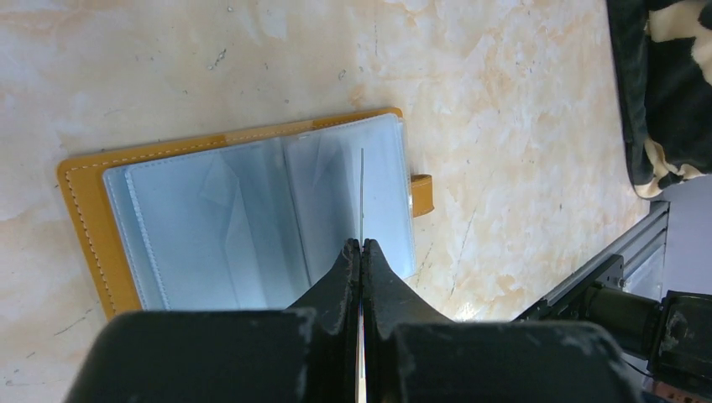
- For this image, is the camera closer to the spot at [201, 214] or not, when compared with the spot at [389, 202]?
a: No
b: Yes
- b: Yes
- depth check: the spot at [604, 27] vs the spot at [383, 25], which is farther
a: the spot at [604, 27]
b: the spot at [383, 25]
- a: the spot at [604, 27]
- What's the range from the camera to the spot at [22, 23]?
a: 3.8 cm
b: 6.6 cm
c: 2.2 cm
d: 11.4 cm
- d: 11.4 cm
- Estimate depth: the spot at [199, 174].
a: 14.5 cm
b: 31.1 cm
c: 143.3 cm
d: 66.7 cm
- a: 14.5 cm
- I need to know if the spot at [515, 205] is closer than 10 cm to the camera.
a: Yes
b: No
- b: No
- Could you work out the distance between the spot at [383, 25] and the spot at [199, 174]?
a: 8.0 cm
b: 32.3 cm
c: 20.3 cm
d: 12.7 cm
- d: 12.7 cm
